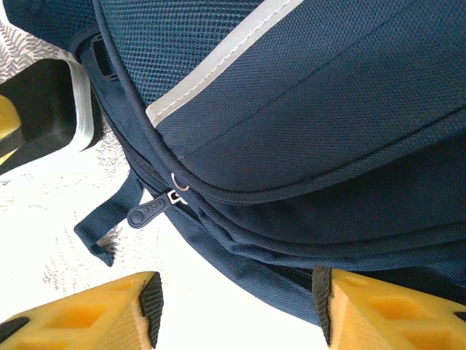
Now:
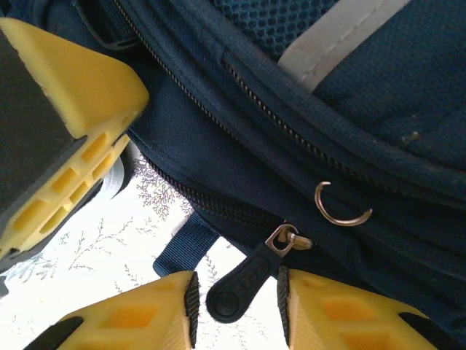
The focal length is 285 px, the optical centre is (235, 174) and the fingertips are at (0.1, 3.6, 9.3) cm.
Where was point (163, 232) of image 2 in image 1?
[108, 190]
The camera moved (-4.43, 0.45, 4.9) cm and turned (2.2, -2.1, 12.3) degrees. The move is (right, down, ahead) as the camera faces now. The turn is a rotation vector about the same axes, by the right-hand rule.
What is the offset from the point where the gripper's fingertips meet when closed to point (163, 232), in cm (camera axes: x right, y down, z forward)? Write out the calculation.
In image 1: (108, 190)
Lens distortion: small
Corrected for the turn = (108, 190) rotated by (-2.2, 2.1, -12.3) degrees = (127, 226)
Shift in x = 127 − 163 = -36 px
Pixels from centre = 127 − 235 = -108 px
Depth = (focal length × move right − pixels from centre × move ahead) / shift = (285 × (-4.43) − (-108) × 4.9) / (-36) = (-1262.55 − (-529.2)) / (-36) = -733.35 / (-36) = 20.4 cm
Right of the camera = (x − centre x) × depth / focal length = (163 − 235) × 20.4 / 285 = -5.2 cm
Down from the camera = (y − centre y) × depth / focal length = (232 − 174) × 20.4 / 285 = 4.2 cm
From the fingertips = (right, down, depth) − fingertips = (-5.2, 4.2, 20.4) − (0.1, 3.6, 9.3) = (-5.3, 0.6, 11.1) cm
Would the fingertips close on that exact spot? no
